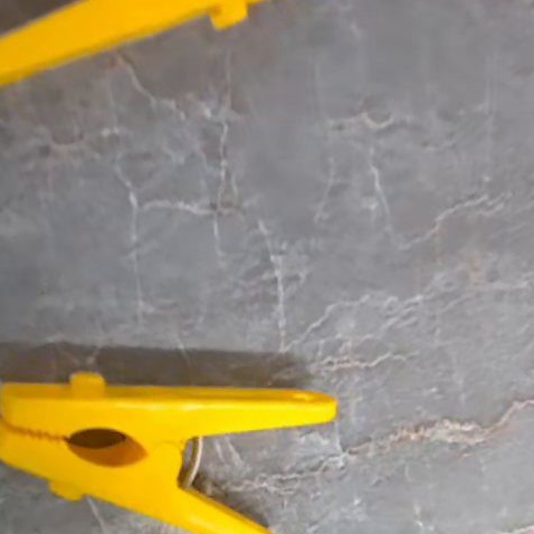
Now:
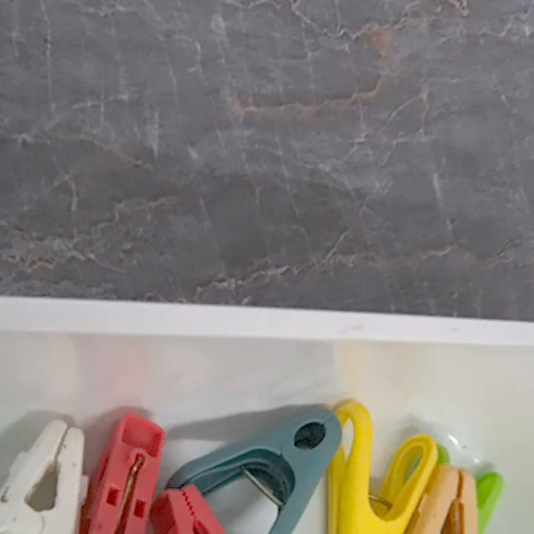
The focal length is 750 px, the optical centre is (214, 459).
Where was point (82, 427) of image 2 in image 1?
out of view
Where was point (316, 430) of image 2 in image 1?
out of view
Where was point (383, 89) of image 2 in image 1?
out of view
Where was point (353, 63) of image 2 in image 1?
out of view
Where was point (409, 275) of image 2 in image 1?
out of view
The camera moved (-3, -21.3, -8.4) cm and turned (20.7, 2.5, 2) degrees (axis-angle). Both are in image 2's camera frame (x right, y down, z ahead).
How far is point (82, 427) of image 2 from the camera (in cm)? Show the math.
Same point in image 1: out of view, so can't triangulate
Depth by eye: about 19.0 cm
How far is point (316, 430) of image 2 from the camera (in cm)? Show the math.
Same point in image 1: out of view, so can't triangulate
Depth by eye: about 21.7 cm
